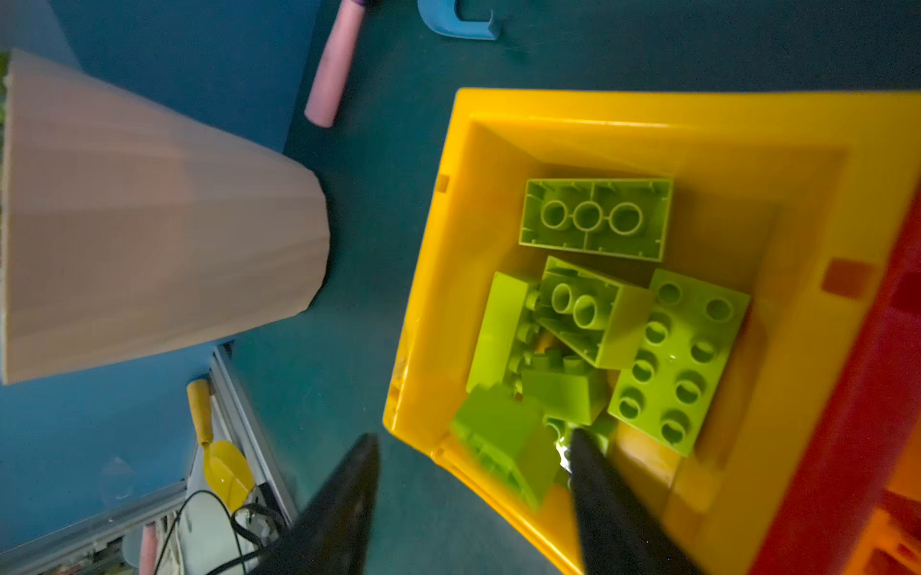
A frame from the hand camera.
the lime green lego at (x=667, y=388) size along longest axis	2.3 inches.
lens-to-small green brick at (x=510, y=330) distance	5.9 inches.
